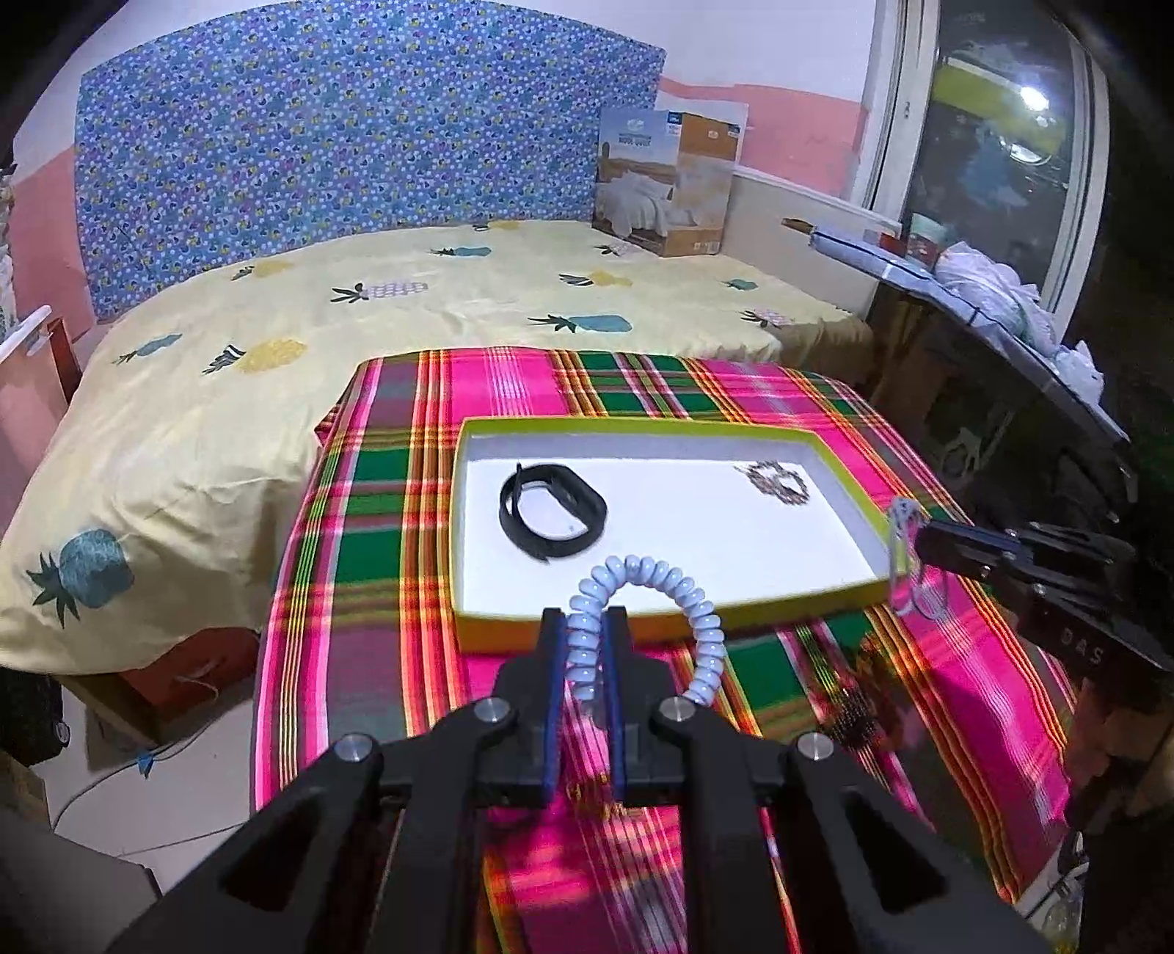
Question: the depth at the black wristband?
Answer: 272 millimetres

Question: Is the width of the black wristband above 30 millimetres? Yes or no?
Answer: yes

